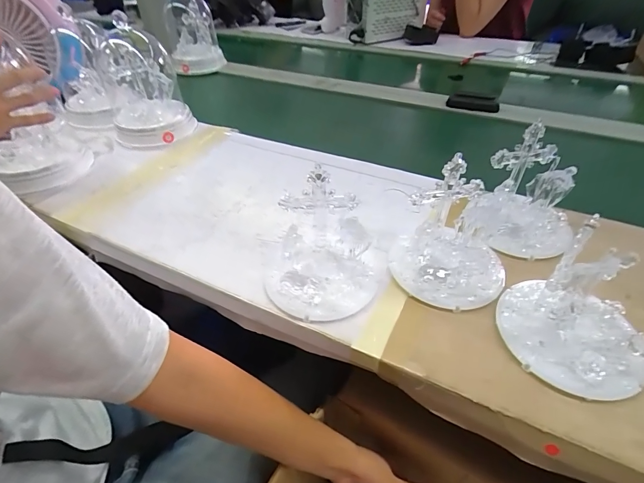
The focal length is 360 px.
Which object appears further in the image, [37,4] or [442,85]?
[442,85]

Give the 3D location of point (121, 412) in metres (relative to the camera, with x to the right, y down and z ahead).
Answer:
(-0.247, 0.211, 0.441)

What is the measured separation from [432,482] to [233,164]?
0.55 meters

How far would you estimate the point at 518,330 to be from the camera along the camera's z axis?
0.35 m

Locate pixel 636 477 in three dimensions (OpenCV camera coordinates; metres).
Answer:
(0.238, 0.179, 0.272)

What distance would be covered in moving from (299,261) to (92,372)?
0.757 feet

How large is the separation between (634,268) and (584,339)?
0.501ft

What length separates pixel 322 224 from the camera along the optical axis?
41.2 cm

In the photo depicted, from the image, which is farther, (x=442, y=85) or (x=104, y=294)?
(x=442, y=85)

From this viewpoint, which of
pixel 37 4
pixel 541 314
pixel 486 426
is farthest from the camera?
pixel 37 4

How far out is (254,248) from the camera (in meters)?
0.47

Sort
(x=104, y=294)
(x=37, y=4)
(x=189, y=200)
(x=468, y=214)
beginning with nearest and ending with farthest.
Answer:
(x=104, y=294), (x=468, y=214), (x=189, y=200), (x=37, y=4)

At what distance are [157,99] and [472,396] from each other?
0.74 meters

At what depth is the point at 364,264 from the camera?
423 millimetres

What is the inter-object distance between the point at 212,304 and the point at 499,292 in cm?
32.8

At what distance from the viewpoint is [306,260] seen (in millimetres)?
426

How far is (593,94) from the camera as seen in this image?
0.97m

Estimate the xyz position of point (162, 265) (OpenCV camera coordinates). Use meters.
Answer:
(-0.199, 0.030, 0.445)

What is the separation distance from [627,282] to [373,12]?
1.11 m

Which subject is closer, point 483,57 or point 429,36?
point 483,57

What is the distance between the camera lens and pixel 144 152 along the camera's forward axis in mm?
641

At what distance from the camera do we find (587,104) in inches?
39.59

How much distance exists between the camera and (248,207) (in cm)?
54.3
